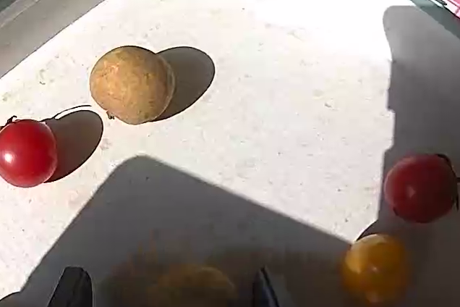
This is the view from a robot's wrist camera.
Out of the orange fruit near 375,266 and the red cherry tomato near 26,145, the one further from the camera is the red cherry tomato.
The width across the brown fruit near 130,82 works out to 2.7 cm.
